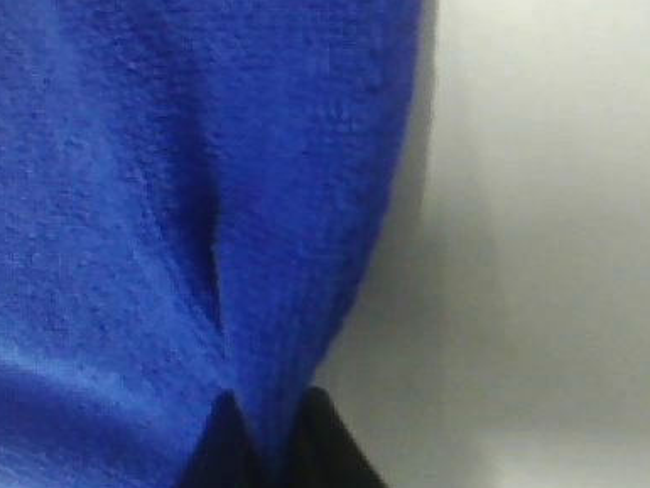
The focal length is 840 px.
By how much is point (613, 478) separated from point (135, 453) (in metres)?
0.08

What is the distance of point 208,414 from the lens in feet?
0.45

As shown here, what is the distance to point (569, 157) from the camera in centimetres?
9.3

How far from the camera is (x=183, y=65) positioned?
115mm

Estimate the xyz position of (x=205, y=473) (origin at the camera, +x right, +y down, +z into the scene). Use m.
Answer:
(-0.013, 0.025, 0.093)

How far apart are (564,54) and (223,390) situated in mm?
75

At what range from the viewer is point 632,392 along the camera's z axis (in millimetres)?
104

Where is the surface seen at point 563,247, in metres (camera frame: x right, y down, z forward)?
(0.027, 0.000, 0.099)

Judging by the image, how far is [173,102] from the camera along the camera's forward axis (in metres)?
0.12

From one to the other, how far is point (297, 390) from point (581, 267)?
0.137ft

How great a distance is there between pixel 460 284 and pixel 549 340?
12 millimetres

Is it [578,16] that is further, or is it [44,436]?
[44,436]

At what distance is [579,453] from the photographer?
11.1cm

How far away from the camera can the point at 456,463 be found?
0.395ft

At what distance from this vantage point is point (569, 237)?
98 millimetres

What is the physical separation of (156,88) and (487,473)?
2.77 inches

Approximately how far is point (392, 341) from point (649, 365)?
0.102ft

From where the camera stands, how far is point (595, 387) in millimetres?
105

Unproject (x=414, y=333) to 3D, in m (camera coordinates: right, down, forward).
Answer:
(0.012, 0.012, 0.113)
